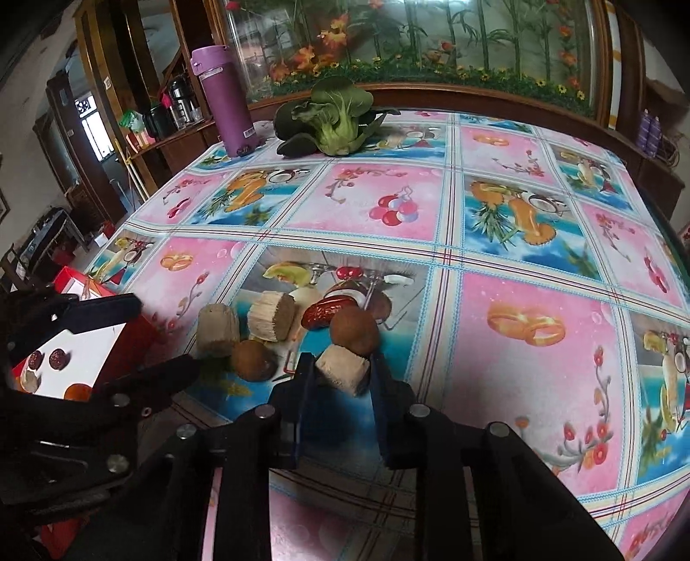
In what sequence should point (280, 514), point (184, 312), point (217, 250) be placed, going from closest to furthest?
1. point (280, 514)
2. point (184, 312)
3. point (217, 250)

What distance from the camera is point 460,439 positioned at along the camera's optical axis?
0.221ft

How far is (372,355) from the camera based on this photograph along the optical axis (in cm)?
11.8

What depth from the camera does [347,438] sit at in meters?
0.109

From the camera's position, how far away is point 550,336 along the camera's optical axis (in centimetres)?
11.8

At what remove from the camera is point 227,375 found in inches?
5.46

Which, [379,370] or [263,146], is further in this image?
[263,146]

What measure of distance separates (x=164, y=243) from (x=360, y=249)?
228 millimetres

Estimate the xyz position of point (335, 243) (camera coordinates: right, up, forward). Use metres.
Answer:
(-0.005, 0.036, 0.194)

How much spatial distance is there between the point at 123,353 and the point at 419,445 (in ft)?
0.619

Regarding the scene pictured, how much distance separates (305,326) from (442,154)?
0.266 meters

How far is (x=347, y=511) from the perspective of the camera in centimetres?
8.6

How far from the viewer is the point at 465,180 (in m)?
0.230

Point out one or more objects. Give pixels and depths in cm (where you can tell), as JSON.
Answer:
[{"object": "green leafy vegetable", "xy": [339, 115], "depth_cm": 26.5}, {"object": "flowered tablecloth", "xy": [539, 345], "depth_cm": 11.6}, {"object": "tray", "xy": [69, 276]}, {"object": "red date", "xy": [328, 312], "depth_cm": 13.8}, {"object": "purple bottle", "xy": [227, 108], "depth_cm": 33.4}, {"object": "brown fruit", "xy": [355, 330], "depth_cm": 12.1}]

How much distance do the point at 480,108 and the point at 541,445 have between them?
1171mm

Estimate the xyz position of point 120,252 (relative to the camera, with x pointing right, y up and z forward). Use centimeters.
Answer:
(-29.9, 5.3, 26.3)

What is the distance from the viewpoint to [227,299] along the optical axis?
6.97 inches

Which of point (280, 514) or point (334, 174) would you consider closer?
point (280, 514)
